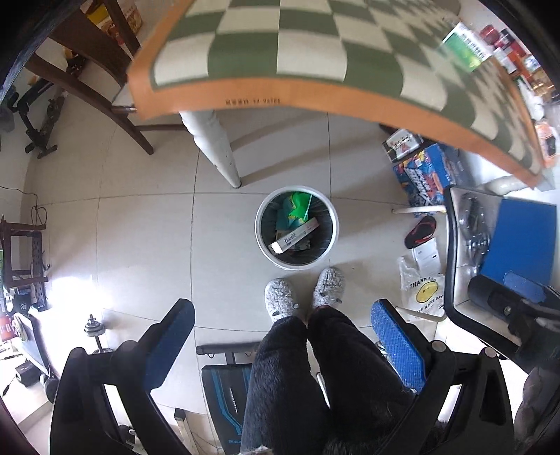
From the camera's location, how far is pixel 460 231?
0.467 meters

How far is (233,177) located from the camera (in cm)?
71.5

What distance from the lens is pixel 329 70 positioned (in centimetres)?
16.8

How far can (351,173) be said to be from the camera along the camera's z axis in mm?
893

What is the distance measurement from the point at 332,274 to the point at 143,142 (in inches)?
39.67

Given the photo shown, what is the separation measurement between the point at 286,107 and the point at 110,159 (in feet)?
3.210

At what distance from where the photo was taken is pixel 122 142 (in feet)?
2.726

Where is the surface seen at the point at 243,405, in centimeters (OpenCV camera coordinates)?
(-16.4, 73.5, 72.2)

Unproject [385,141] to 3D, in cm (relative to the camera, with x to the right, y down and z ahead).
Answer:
(51.0, -47.7, 87.2)

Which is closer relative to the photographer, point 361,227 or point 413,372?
point 413,372

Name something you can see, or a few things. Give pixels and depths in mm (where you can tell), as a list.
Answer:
- green box (466,51)
- green wrapper (300,205): 607 mm
- round white trash bin (328,245): 621 mm

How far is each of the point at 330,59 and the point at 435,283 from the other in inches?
39.72

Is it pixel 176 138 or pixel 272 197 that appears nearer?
pixel 272 197

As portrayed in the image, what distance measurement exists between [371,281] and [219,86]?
0.929m

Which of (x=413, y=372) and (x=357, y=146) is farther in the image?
(x=357, y=146)

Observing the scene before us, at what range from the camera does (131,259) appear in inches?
32.62

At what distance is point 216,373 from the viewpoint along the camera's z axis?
0.738 m

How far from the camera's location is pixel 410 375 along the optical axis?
6.4cm
